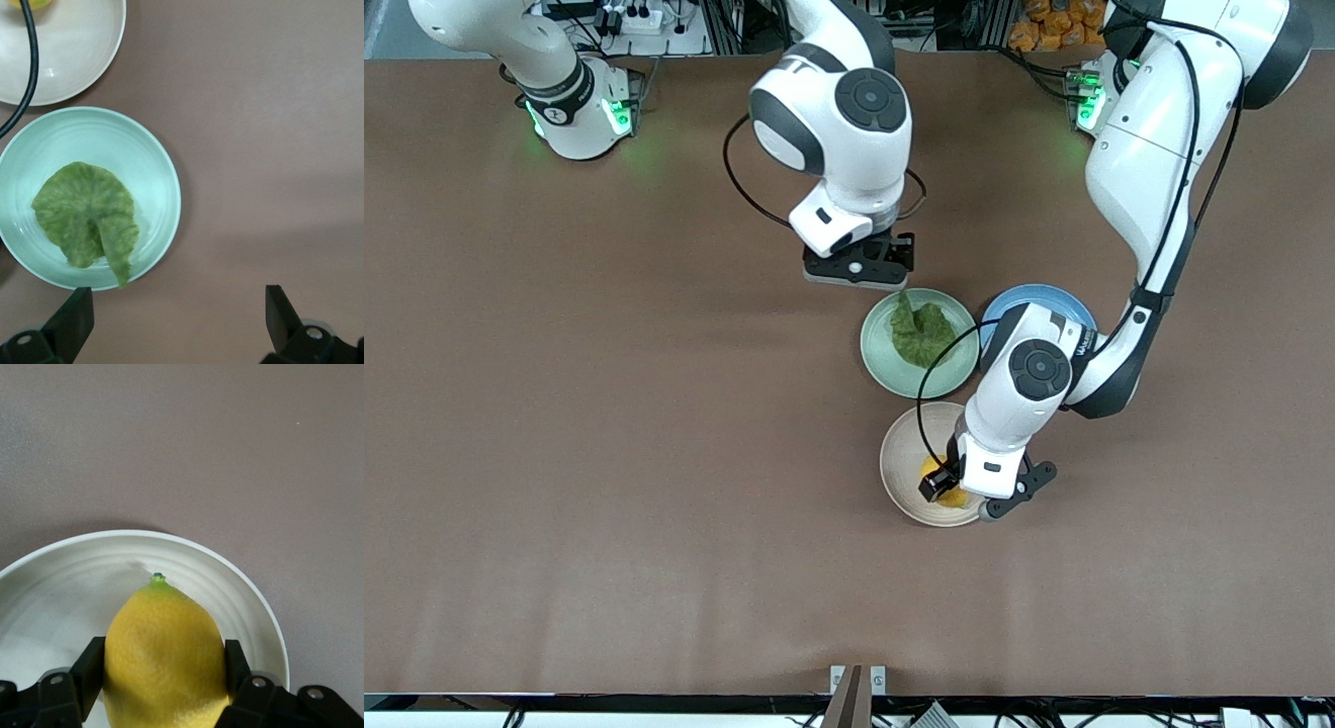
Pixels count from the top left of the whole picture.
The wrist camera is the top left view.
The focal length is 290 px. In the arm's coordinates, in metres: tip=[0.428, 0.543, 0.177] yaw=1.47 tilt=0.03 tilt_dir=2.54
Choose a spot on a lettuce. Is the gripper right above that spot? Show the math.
Lettuce: pixel (88, 216)
Spot straight below the gripper: (187, 222)
Error right in the picture ≈ -0.105 m
Error up in the picture ≈ 0.012 m
Picture right, in the arm's axes = (cos(yaw), sin(yaw)) = (cos(1.47), sin(1.47)) = (0.101, 0.995)
Picture up, in the arm's axes = (-sin(yaw), cos(yaw)) = (-0.995, 0.101)
Move = error right * picture right + error up * picture up = -0.105 * (0.101, 0.995) + 0.012 * (-0.995, 0.101) = (-0.023, -0.103) m
Target = tip + move = (0.428, 0.543) + (-0.023, -0.103) = (0.405, 0.440) m
Length of the move = sqrt((-0.023)^2 + (-0.103)^2) = 0.106 m
Lined up (within 0.02 m)? 0.106 >= 0.02, so no
